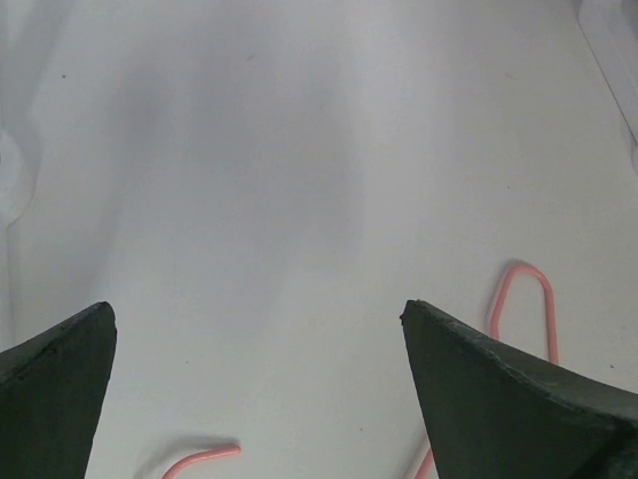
Estimate how far from the lens the point at <475, 224> is.
Answer:
35.2 cm.
Need depth of the point at <528, 370> from the camera.
Answer:
9.4 cm.
Depth to the point at <31, 387>, please.
Answer:
8.8 cm.
The point at <31, 387> from the point at <370, 5>, distance?
Answer:
40.9 cm.
Please report the distance between the lens and the point at <226, 392>.
Answer:
25.0 cm.
Is the point at <228, 73> nearer than 73 cm to the camera or not? (Y/N)
Answer:
Y.
How far away does the point at <370, 5> sit from the point where this was shot?
Answer:
41.8 cm.
